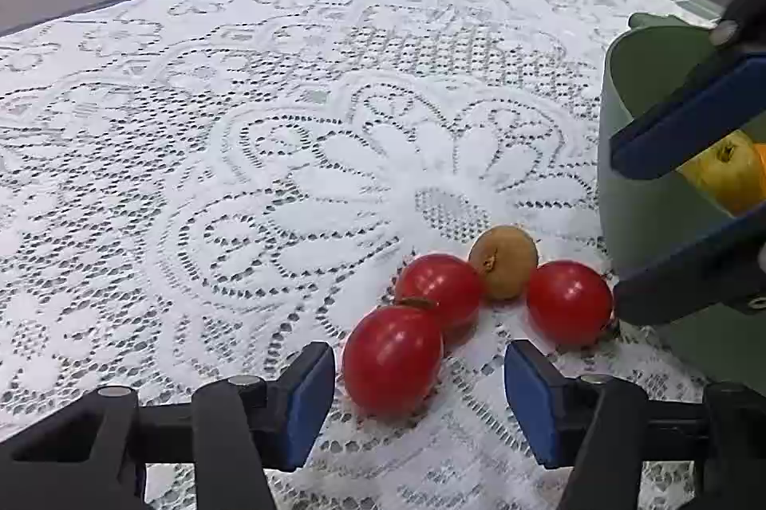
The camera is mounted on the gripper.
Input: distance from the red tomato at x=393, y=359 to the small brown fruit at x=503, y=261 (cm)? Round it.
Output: 6 cm
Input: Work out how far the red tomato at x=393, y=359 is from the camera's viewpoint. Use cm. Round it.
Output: 17 cm
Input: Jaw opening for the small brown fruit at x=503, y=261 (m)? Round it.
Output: 0.02 m
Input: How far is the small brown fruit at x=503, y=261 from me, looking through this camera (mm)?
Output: 210 mm
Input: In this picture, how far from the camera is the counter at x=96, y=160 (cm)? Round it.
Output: 26 cm
